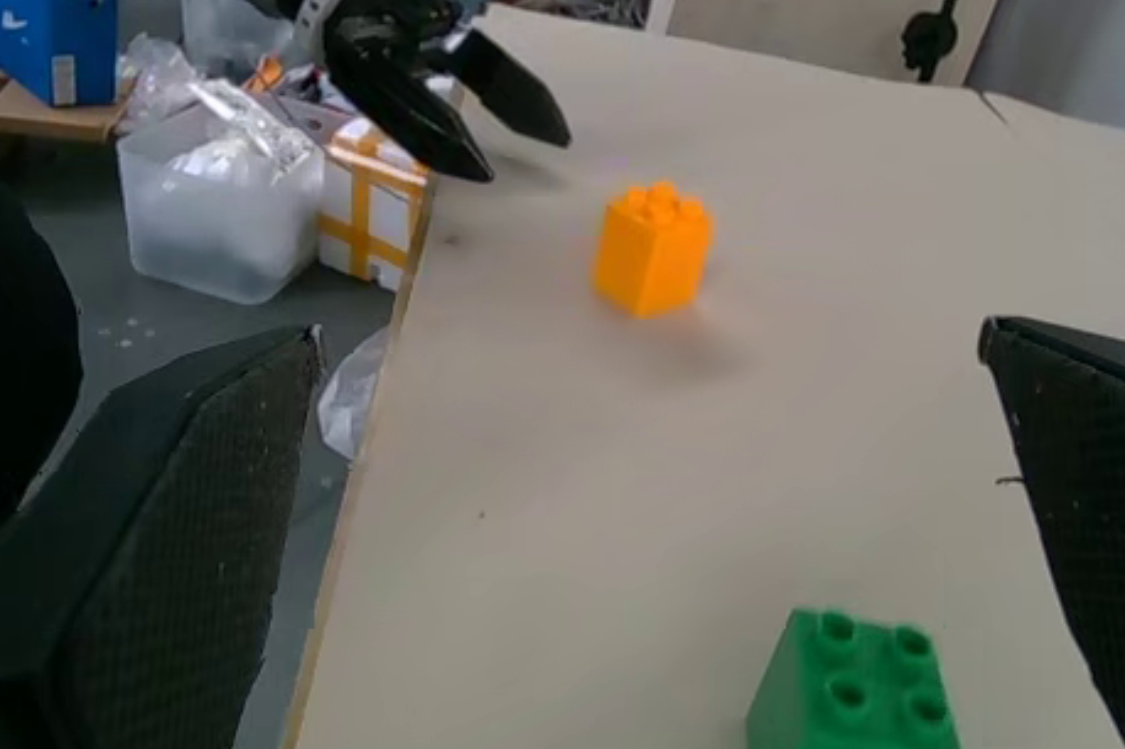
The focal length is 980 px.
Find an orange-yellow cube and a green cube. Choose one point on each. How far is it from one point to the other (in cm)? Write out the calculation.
Orange-yellow cube: at (652, 246), depth ~ 35.7 cm
Green cube: at (851, 730), depth ~ 18.5 cm
Gap in the image plane ~ 10.1 cm
Depth gap = 35.7 - 18.5 = 17.2 cm
Total distance = sqrt(gap in the image plane**2 + depth gap**2) = sqrt(10.1**2 + 17.2**2) = 19.9 cm
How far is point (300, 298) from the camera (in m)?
1.452
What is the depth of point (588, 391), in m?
0.325
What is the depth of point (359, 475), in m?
0.265
